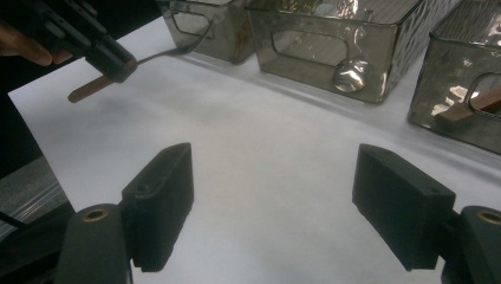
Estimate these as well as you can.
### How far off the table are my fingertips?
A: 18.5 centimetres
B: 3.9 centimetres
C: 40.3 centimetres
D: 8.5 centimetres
D: 8.5 centimetres

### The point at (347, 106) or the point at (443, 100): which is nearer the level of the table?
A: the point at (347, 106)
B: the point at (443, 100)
A: the point at (347, 106)

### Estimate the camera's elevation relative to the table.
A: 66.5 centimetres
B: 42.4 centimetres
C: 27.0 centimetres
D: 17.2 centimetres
D: 17.2 centimetres

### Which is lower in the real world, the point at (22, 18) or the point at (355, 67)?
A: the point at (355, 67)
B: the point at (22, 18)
A: the point at (355, 67)

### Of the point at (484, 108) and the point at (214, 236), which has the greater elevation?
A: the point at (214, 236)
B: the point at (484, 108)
B: the point at (484, 108)

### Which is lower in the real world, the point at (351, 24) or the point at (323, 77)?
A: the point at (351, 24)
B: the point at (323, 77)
B: the point at (323, 77)

